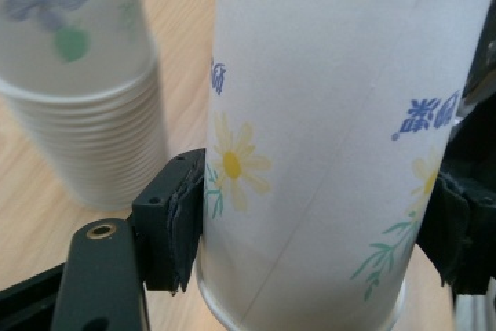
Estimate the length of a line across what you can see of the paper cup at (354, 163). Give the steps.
Actual size ≈ 5.5 cm
Endpoints: (207, 153), (438, 170)
Size in pixels = sqrt((438 - 207)^2 + (170 - 153)^2) = 232 px
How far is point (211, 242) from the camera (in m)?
0.082
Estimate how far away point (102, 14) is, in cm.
11.0
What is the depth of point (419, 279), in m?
0.223
